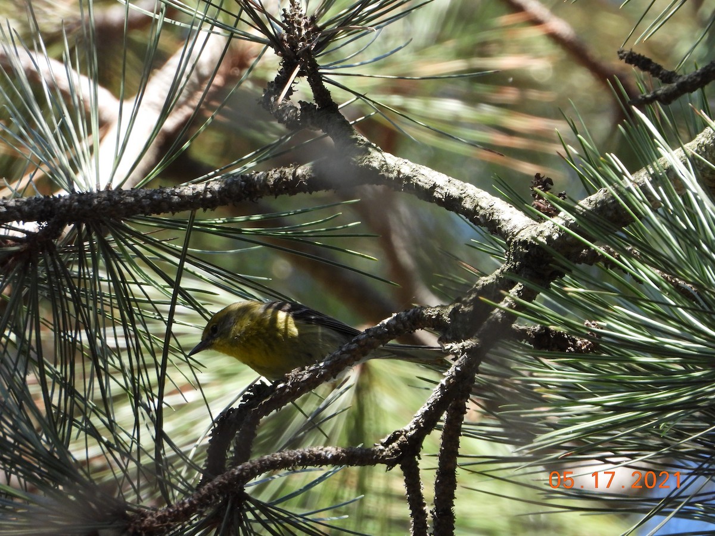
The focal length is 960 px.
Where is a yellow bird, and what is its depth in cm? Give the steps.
Pixel: (289, 339)
Edges: (204, 330), (444, 354)
Span in the image = √((444 - 204)² + (354 - 330)²) = 241 px
True span ≈ 11.8 cm
Depth = focal length · true span / span in the image = 960 · 11.8 / 241 = 47.0 cm
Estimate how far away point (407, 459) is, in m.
0.292
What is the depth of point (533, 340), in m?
0.305
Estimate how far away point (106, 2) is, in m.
0.518
